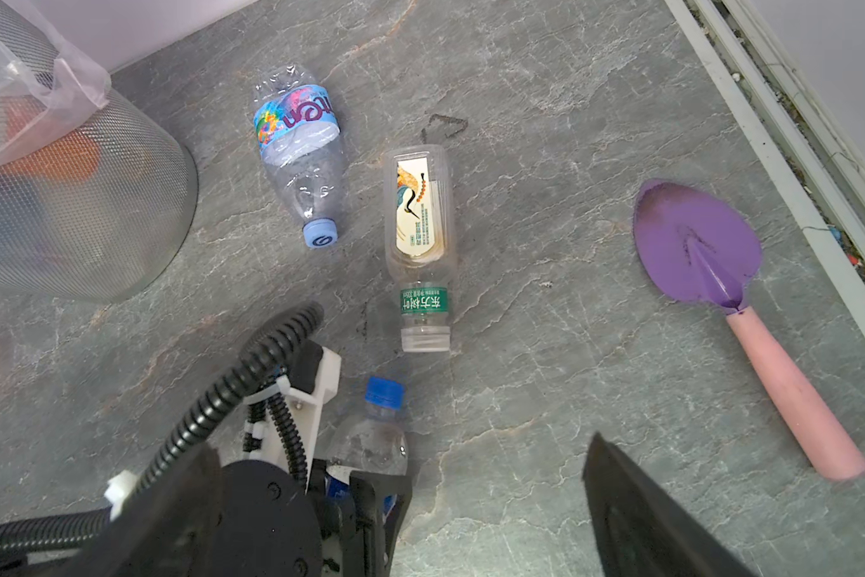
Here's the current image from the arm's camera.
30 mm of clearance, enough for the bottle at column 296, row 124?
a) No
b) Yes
a) No
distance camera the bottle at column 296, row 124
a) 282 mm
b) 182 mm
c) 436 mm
c) 436 mm
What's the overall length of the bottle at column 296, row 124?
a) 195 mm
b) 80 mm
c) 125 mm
a) 195 mm
